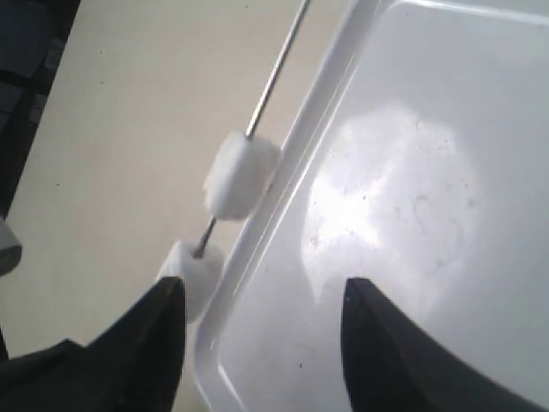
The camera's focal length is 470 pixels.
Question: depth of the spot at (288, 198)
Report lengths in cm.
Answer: 27.0 centimetres

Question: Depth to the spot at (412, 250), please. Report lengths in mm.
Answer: 204 millimetres

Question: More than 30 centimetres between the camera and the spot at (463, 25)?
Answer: No

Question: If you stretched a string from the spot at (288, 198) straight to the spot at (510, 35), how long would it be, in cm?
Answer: 13.4 centimetres

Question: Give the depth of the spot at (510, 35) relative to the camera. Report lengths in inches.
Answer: 7.5 inches

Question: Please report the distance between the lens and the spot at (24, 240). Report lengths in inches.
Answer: 26.2 inches

